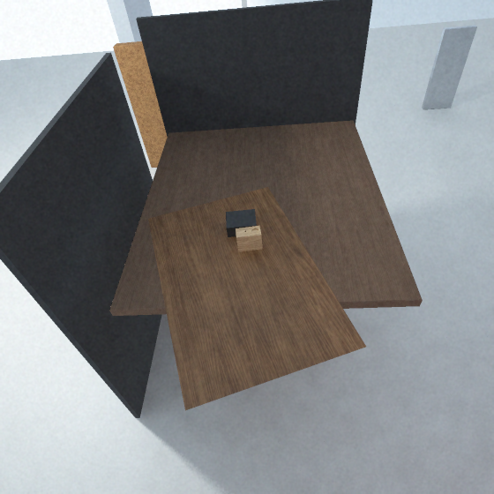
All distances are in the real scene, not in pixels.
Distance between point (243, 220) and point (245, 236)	92 mm
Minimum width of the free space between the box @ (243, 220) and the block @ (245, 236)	23 mm
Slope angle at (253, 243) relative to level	90 degrees
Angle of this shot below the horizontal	46 degrees
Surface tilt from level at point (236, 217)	0 degrees
